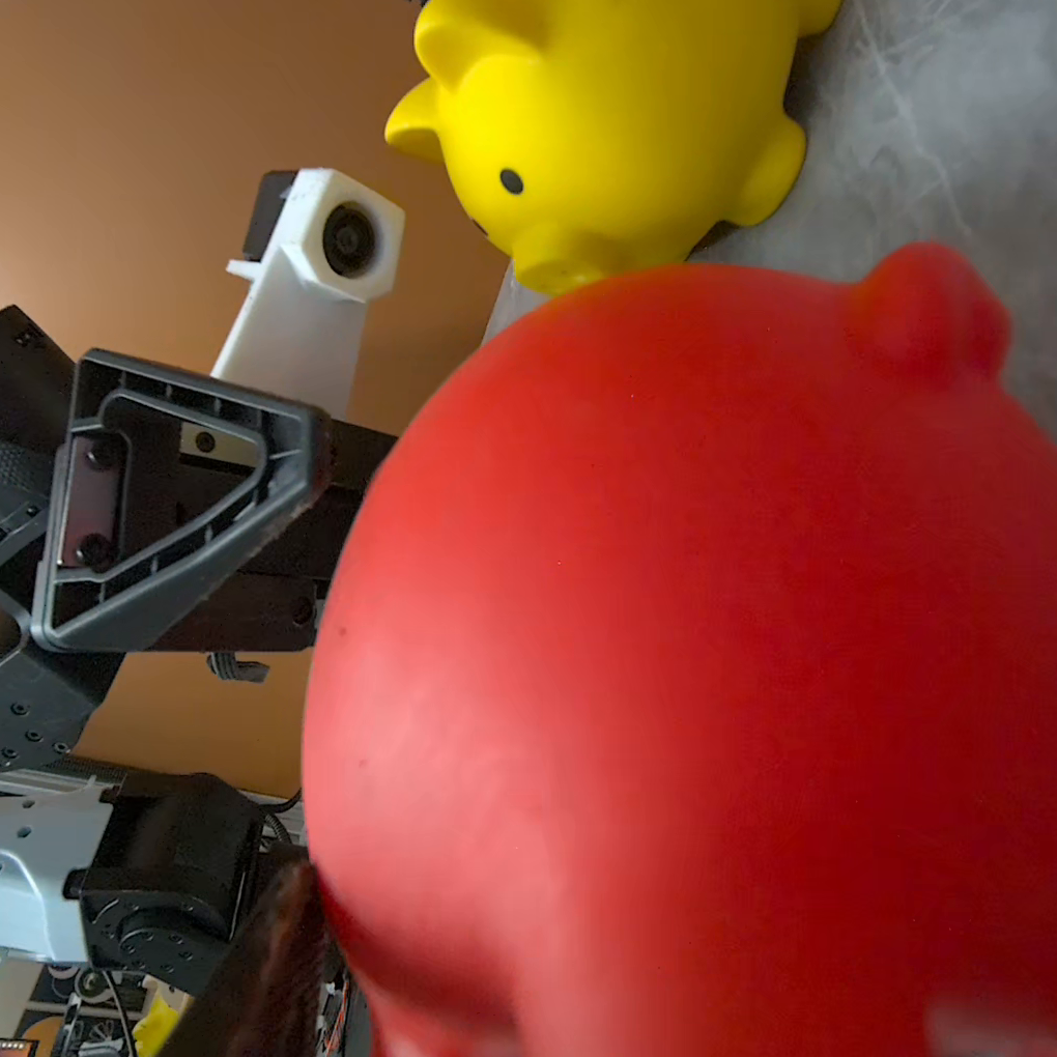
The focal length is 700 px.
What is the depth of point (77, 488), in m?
0.157
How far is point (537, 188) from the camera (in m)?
0.189
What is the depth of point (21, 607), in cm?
24.7
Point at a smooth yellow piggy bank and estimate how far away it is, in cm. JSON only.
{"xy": [615, 36], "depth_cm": 17.0}
